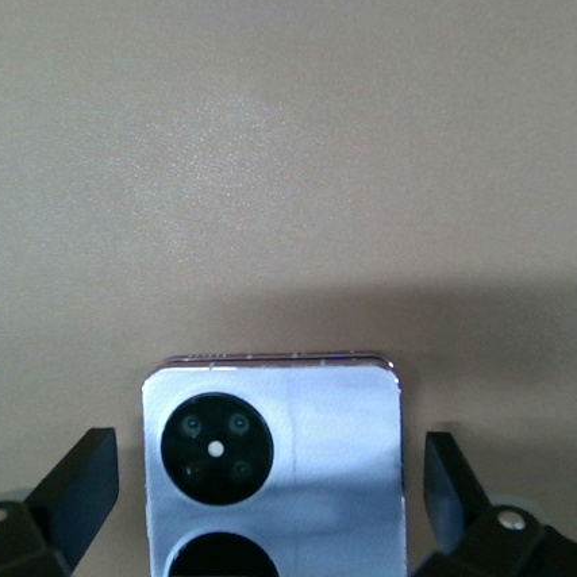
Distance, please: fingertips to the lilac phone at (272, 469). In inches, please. 0.7
